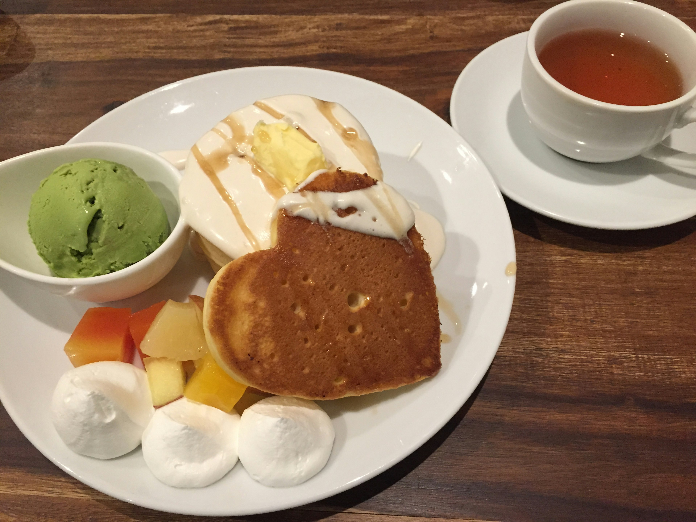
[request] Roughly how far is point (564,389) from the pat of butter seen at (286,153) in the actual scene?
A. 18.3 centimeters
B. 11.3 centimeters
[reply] A
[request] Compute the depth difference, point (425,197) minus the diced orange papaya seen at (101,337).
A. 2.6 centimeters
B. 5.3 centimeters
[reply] B
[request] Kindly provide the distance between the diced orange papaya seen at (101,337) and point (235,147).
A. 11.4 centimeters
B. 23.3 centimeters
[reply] A
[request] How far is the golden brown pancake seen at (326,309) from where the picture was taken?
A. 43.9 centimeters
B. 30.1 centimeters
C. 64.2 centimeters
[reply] B
